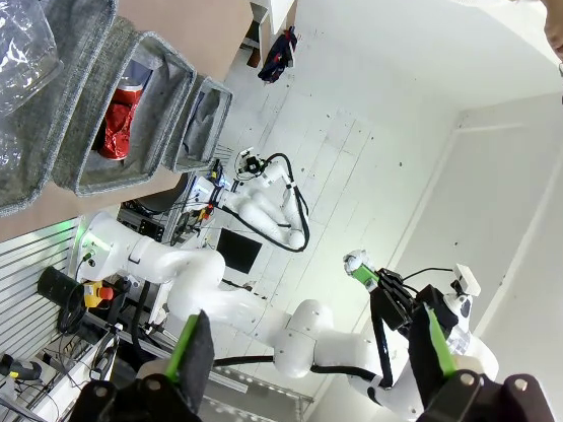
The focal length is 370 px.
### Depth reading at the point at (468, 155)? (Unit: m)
Roughly 3.22 meters

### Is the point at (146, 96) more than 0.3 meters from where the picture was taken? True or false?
True

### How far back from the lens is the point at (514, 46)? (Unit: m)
Roughly 1.93 meters

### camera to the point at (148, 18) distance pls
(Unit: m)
Roughly 0.50 meters

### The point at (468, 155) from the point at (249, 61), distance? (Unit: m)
Roughly 2.34 meters

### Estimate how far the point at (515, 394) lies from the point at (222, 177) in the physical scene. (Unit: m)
Roughly 2.43 meters

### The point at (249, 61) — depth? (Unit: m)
Roughly 3.46 meters

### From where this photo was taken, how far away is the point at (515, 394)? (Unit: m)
Roughly 0.08 meters

